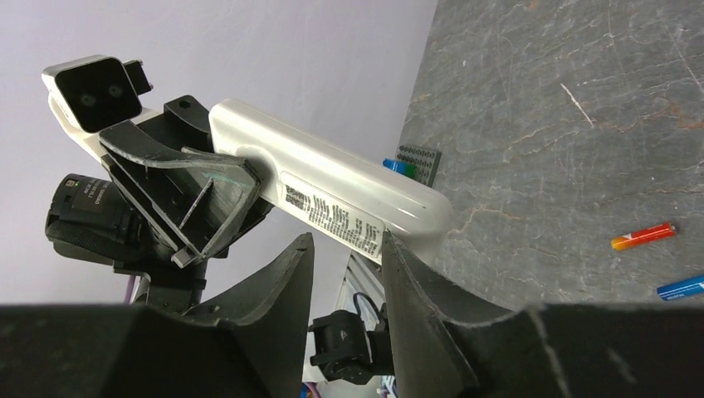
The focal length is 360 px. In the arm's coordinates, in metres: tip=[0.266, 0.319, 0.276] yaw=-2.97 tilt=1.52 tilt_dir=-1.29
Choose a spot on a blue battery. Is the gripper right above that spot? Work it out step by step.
Blue battery: at (685, 288)
Spot straight below the gripper: right of the image
Offset right in the image ≈ -0.002 m
Offset up in the image ≈ 0.014 m
Image right, in the arm's axes = (cos(yaw), sin(yaw)) = (cos(-2.97), sin(-2.97)) = (-0.985, -0.171)
Image up, in the arm's axes = (-sin(yaw), cos(yaw)) = (0.171, -0.985)
Move = offset right × image right + offset up × image up = -0.002 × (-0.985, -0.171) + 0.014 × (0.171, -0.985) = (0.004, -0.013) m
Target = tip + move = (0.266, 0.319) + (0.004, -0.013) = (0.270, 0.306) m
Length of the move = √(0.004² + (-0.013)²) = 0.014 m
Lined up (within 0.02 m)? 0.014 < 0.02, so yes
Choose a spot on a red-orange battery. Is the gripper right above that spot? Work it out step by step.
Red-orange battery: at (661, 231)
Spot straight below the gripper: right of the image
Offset right in the image ≈ 0.002 m
Offset up in the image ≈ 0.055 m
Image right, in the arm's axes = (cos(yaw), sin(yaw)) = (cos(-2.97), sin(-2.97)) = (-0.985, -0.171)
Image up, in the arm's axes = (-sin(yaw), cos(yaw)) = (0.171, -0.985)
Move = offset right × image right + offset up × image up = 0.002 × (-0.985, -0.171) + 0.055 × (0.171, -0.985) = (0.007, -0.055) m
Target = tip + move = (0.266, 0.319) + (0.007, -0.055) = (0.273, 0.264) m
Length of the move = √(0.007² + (-0.055)²) = 0.055 m
Lined up (within 0.02 m)? 0.055 ≥ 0.02, so no
